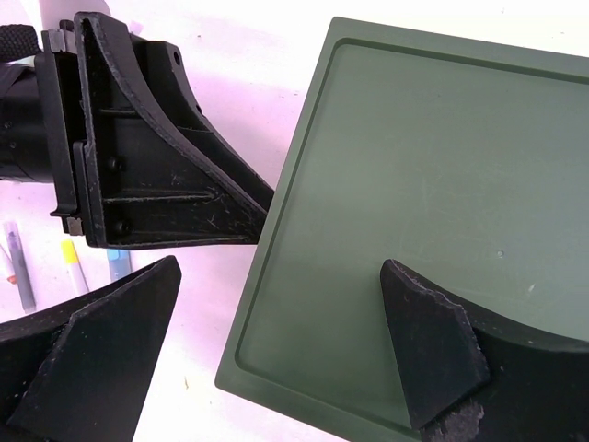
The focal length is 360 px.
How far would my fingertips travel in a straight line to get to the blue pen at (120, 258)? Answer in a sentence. The distance separating the blue pen at (120, 258) from the fingertips is 32.8 centimeters.
